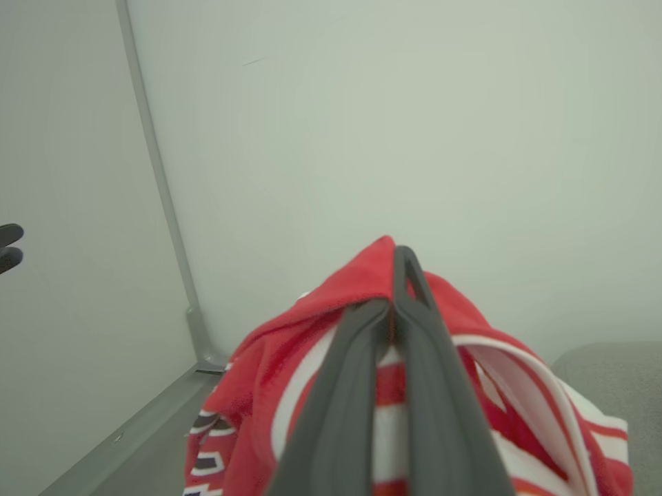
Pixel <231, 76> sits 85.0 centimetres from the camera.
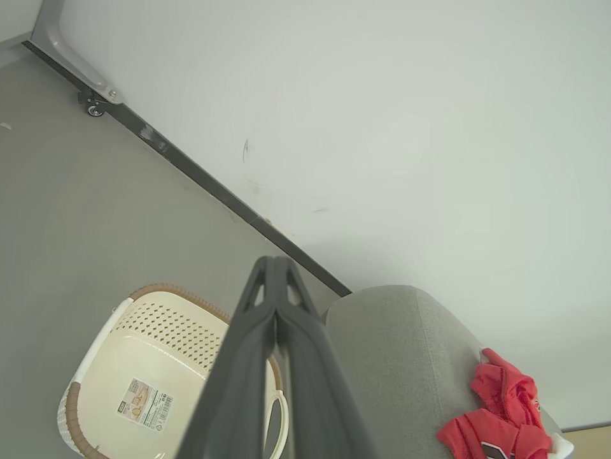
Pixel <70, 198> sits 56.8 centimetres from the camera.
